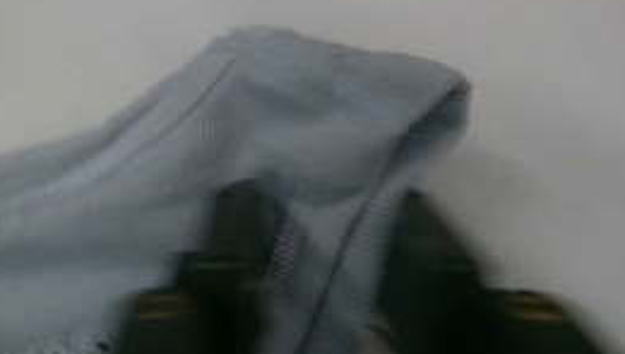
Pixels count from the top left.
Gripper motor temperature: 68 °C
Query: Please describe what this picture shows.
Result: The picture shows a piece of ribbed, greyish-blue fabric on a pale surface, with the blurred dark jaws of a gripper at the lower edge.
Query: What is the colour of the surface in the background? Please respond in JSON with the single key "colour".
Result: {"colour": "off-white"}
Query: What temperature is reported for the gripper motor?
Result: The gripper motor temperature is reported as 68 °C.
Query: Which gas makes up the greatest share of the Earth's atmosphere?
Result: Nitrogen
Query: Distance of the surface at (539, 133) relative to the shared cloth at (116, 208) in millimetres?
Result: Approx. 109 mm.
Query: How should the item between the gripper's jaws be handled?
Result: Pinch a fold and lift gently.
